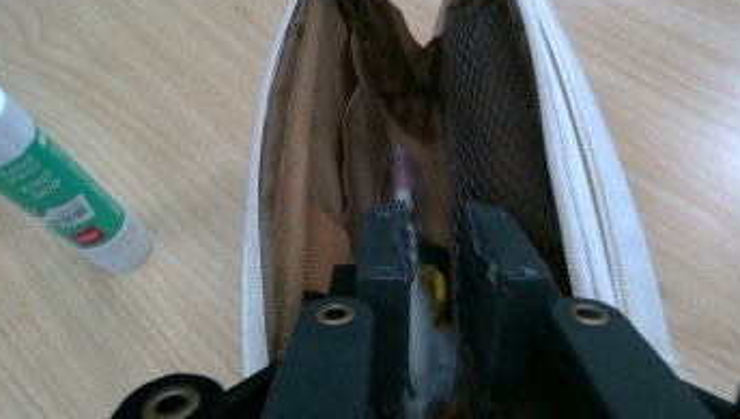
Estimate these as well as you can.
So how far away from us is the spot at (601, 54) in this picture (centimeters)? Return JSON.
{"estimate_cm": 27.1}
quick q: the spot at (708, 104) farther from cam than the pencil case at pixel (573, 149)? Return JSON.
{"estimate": true}
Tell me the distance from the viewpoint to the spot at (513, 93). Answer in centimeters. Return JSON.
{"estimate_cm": 13.7}
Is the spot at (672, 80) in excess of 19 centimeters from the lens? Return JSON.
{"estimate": true}
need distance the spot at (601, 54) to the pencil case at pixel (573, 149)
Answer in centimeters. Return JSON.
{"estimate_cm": 21.0}
